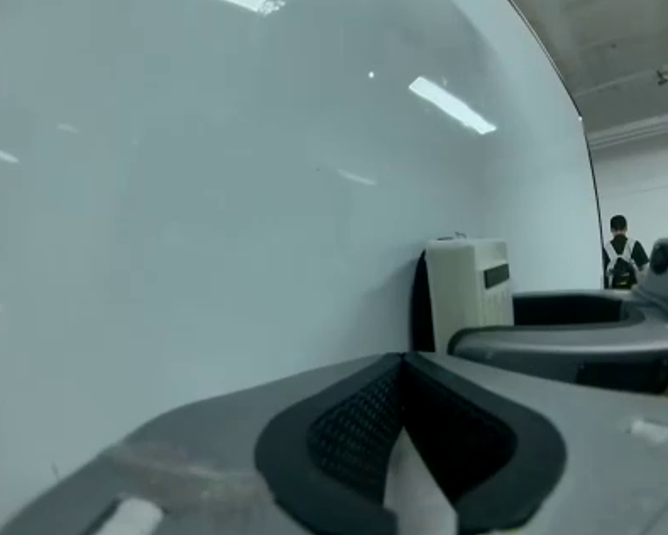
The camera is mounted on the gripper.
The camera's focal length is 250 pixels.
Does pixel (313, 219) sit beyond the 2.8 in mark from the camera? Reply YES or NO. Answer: YES.
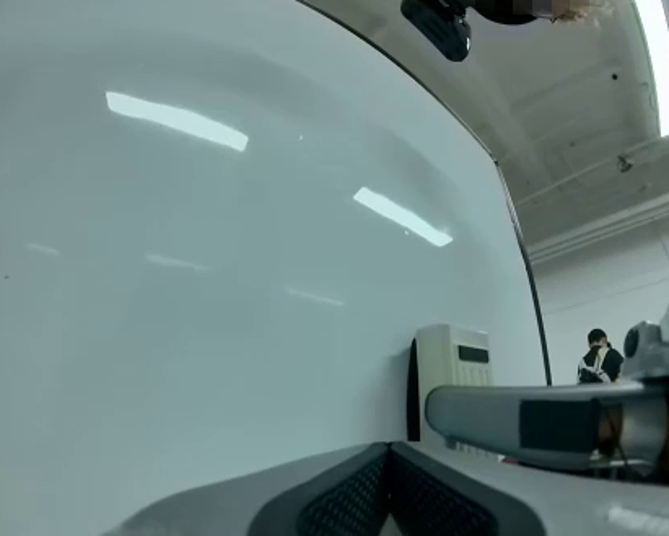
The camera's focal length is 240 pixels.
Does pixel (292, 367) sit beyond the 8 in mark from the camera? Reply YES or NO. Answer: NO.
